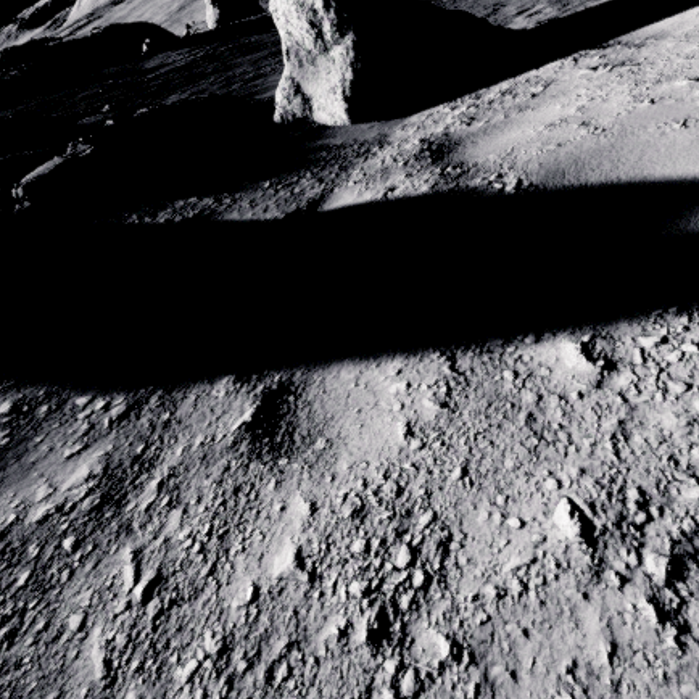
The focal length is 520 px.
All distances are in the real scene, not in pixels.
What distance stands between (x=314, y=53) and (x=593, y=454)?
5987 millimetres

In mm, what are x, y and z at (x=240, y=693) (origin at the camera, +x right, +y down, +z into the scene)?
(-249, 773, 1218)

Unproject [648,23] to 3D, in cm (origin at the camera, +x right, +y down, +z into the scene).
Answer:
(276, -304, 467)

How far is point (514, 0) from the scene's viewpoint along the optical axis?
1191 centimetres

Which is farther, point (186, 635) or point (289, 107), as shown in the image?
point (289, 107)

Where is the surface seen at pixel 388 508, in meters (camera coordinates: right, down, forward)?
(0.10, 0.43, 1.45)

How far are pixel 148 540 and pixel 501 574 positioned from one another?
43.4 inches

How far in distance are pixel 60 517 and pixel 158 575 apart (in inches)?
23.3

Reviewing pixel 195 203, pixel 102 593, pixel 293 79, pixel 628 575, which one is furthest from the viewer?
pixel 293 79

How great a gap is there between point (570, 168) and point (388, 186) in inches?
51.7

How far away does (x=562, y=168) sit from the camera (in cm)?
267

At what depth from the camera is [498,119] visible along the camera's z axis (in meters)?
3.91

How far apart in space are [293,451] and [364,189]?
8.42 ft

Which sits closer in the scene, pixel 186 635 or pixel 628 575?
pixel 628 575

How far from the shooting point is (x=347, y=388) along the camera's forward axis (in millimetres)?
1914

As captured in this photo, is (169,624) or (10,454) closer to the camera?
(169,624)

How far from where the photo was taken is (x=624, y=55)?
13.2 ft

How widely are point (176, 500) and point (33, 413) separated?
122cm

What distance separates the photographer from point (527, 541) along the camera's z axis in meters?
1.25

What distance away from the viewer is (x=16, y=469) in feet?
7.19

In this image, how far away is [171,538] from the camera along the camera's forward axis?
5.44 feet

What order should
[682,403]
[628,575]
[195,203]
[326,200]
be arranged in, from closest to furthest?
[628,575] → [682,403] → [326,200] → [195,203]

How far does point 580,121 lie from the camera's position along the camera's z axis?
3.10 meters
